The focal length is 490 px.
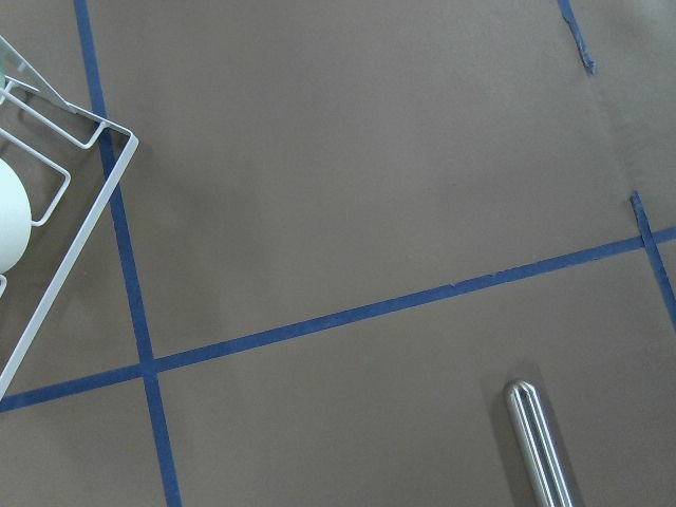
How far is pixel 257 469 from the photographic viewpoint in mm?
348

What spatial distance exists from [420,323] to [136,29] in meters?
0.328

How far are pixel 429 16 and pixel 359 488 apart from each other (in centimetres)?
38.0

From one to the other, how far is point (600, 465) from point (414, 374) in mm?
152

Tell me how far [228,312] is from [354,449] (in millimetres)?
135

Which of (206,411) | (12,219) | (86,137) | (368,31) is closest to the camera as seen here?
(12,219)

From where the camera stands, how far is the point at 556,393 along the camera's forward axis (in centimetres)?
36.9

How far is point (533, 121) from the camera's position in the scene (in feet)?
1.332

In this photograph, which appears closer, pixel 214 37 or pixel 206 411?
pixel 206 411

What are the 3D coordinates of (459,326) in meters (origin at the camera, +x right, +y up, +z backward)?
(0.092, -0.054, -0.373)

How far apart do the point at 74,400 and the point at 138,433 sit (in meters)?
0.052

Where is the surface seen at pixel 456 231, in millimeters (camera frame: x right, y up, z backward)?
(93, 19, -386)

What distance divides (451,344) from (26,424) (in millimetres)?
309

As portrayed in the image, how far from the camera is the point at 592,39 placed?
1.386ft

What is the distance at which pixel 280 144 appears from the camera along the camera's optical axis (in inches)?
15.33

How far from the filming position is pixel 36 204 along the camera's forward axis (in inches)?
14.49

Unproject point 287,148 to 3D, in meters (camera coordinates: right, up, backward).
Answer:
(-0.040, 0.086, -0.389)

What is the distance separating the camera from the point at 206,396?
35.4 cm

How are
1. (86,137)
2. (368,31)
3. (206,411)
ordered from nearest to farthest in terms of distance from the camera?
(206,411)
(86,137)
(368,31)

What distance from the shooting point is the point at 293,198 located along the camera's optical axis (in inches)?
15.06

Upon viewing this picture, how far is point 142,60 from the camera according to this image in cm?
39.4

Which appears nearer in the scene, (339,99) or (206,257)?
(206,257)
